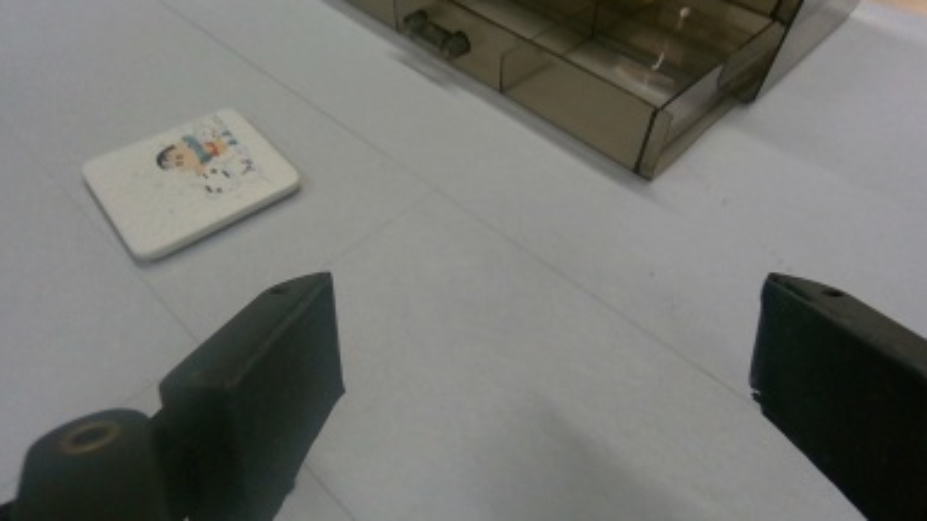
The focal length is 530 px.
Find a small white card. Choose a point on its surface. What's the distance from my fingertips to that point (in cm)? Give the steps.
Where the fingertips would meet: at (540, 302), depth ≈ 11.2 cm
Small white card: at (182, 182), depth ≈ 17.9 cm
Ahead = object depth - fingertip depth = 17.9 - 11.2 = 6.7 cm
Right of the fingertips ≈ -11.8 cm
Down from the fingertips ≈ -3.7 cm
Total distance = sqrt(ahead^2 + right^2 + down^2) = sqrt(6.7^2 + (-11.8)^2 + (-3.7)^2) = 14.1 cm
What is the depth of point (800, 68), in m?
0.258
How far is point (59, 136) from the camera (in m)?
0.200
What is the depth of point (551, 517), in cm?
12.6
